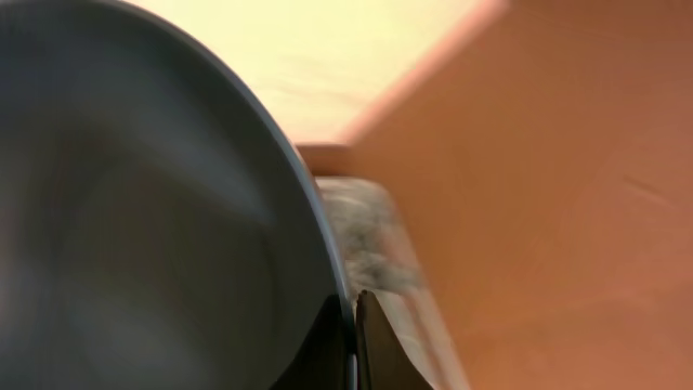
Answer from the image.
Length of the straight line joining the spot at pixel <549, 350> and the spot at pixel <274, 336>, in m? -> Approx. 0.496 m
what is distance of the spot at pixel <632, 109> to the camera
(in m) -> Approx. 0.388 m
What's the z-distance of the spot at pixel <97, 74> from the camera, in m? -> Approx. 0.124 m
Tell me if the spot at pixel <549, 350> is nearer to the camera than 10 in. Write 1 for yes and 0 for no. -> 0
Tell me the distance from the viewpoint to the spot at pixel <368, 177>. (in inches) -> Approx. 25.2 in
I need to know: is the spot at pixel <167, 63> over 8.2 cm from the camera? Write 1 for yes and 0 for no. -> 1
